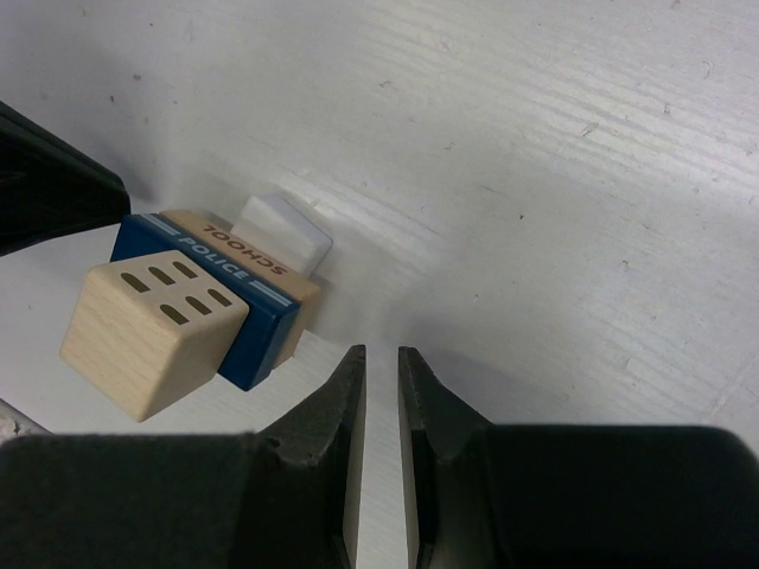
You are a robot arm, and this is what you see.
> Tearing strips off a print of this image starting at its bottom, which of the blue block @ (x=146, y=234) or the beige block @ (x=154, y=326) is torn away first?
The beige block
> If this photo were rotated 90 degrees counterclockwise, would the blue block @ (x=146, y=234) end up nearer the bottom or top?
Bottom
